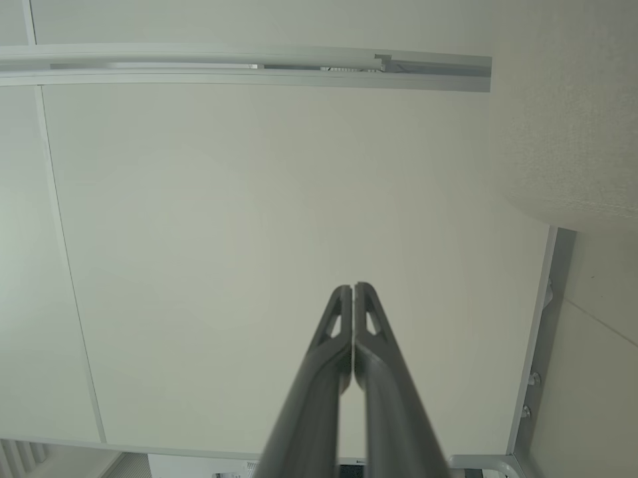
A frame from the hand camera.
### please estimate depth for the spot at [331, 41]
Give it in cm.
66.6

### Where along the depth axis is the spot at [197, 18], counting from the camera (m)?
0.677

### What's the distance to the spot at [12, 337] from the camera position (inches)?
33.8

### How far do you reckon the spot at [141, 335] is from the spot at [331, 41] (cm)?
80.3

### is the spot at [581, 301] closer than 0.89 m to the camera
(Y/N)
Y

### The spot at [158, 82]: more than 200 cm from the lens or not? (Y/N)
N

